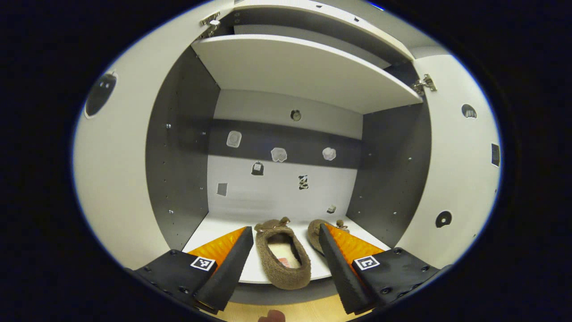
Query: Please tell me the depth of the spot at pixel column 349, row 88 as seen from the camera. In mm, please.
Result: 278 mm
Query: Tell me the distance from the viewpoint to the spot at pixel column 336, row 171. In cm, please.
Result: 44.2 cm
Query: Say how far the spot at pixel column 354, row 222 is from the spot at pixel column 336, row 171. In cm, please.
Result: 24.1 cm
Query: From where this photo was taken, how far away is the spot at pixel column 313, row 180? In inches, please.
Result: 17.2 in
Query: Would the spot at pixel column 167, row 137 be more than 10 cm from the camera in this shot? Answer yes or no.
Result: yes
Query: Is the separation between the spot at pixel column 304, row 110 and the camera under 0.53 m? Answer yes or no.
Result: yes
